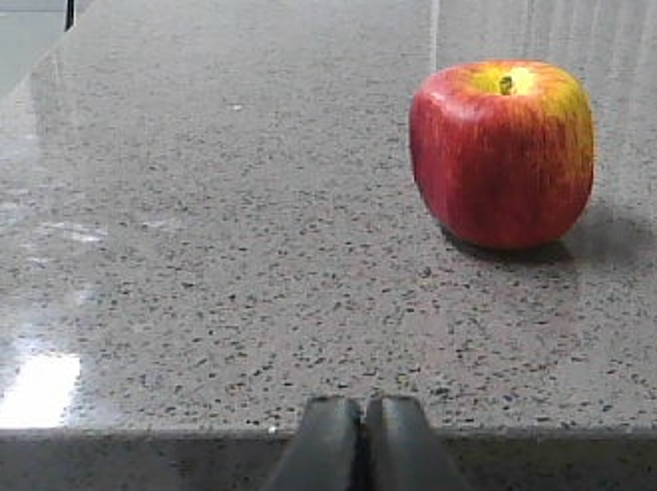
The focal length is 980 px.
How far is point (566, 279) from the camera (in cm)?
36.5
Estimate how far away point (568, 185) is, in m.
0.365
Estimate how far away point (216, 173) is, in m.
0.450
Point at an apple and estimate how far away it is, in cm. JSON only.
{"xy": [504, 154], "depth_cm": 35.2}
